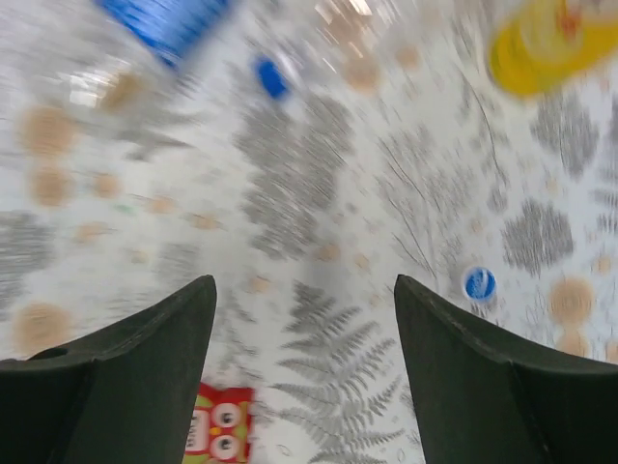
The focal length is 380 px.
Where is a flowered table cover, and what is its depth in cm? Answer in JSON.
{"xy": [333, 192], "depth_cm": 29.1}
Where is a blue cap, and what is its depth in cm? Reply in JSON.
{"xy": [271, 77], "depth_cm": 25.6}
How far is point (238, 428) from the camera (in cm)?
26.9
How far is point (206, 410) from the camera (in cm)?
26.7
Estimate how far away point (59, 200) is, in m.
0.277
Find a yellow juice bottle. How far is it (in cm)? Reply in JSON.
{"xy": [552, 39], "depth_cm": 23.2}
